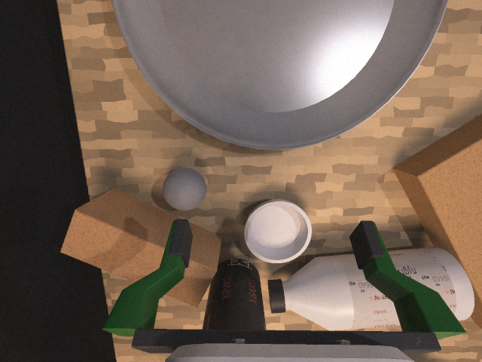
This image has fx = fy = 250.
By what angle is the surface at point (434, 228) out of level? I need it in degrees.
90 deg

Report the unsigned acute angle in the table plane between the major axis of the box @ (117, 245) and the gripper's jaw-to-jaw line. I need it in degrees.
26 deg

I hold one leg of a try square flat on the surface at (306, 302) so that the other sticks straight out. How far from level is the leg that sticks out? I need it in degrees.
54 deg

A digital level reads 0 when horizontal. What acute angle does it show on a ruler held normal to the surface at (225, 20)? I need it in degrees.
90 deg

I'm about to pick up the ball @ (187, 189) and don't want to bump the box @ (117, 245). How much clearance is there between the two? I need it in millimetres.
18 millimetres

